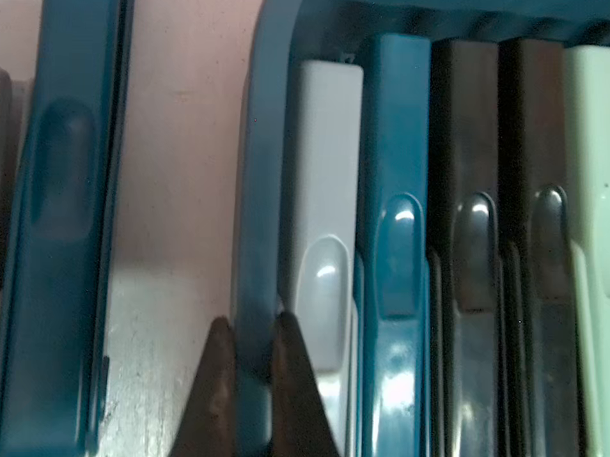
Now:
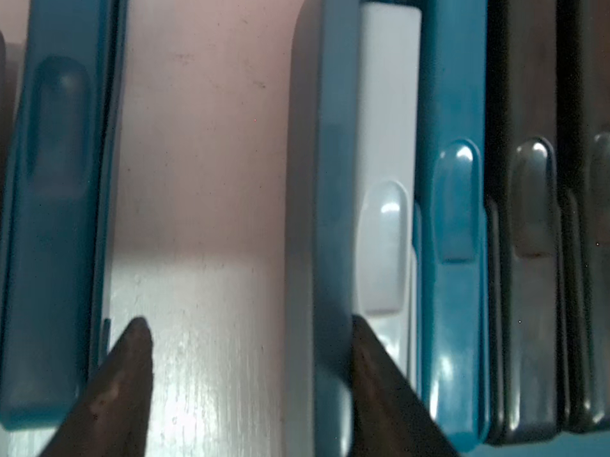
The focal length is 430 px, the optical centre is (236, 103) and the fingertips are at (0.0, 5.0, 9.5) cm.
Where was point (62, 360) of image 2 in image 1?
[62, 402]
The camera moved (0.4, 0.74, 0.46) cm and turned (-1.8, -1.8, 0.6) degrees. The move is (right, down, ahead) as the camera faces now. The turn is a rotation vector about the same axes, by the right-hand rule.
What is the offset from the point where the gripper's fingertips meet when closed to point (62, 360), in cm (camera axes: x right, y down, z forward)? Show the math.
Match in image 1: (62, 402)
Lens distortion: small
Without the rotation = (62, 402) rotated by (1.8, 1.8, -0.6) degrees = (84, 381)
Shift in x = 84 − 62 = 22 px
Pixels from centre = 84 − 236 = -152 px
Depth = (focal length × move right − pixels from centre × move ahead) / shift = (430 × 0.4 − (-152) × 0.46) / 22 = (172 − (-69.92)) / 22 = 241.92 / 22 = 11.0 cm
Right of the camera ≈ -4.5 cm
Down from the camera ≈ 6.2 cm
From the fingertips = (right, down, depth) − fingertips = (-4.5, 6.2, 11.0) − (0.0, 5.0, 9.5) = (-4.5, 1.2, 1.5) cm
Between the fingers? maybe
